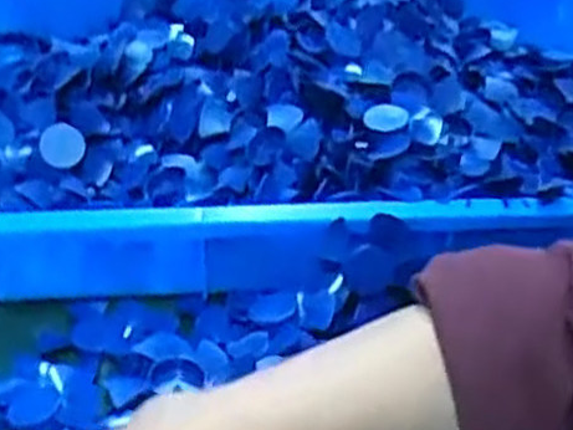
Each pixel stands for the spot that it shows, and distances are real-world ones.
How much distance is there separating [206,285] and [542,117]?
10.74 inches

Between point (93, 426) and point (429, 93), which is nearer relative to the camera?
point (93, 426)

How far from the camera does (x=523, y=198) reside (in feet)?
1.933

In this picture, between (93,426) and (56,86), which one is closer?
(93,426)

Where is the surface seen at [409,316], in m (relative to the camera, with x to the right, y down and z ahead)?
(0.055, 0.045, 0.410)

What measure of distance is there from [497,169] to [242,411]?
32.1 centimetres

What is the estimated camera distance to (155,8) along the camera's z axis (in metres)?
0.877

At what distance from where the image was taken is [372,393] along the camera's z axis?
390 millimetres

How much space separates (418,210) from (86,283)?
222mm

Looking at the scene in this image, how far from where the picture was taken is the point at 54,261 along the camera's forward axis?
1.937 ft

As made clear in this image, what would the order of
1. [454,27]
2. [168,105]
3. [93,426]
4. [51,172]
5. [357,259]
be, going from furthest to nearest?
[454,27]
[168,105]
[51,172]
[357,259]
[93,426]

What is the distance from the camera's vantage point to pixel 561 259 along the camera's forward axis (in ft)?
1.343

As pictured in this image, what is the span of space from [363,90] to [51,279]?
26.1 cm

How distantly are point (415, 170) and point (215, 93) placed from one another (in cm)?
18.2

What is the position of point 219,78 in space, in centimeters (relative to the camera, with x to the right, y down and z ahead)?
(-5.3, -10.7, 73.7)

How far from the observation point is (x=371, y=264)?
586 millimetres

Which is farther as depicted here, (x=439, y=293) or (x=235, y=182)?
(x=235, y=182)

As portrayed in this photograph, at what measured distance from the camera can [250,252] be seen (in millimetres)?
597

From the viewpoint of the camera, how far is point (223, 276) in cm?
61.4

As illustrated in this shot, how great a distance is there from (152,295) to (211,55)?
10.33 inches

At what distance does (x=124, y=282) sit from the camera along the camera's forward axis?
610mm

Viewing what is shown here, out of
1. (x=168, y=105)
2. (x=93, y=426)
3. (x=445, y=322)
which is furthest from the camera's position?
(x=168, y=105)

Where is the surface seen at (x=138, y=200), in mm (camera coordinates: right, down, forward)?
(-111, -10, 695)
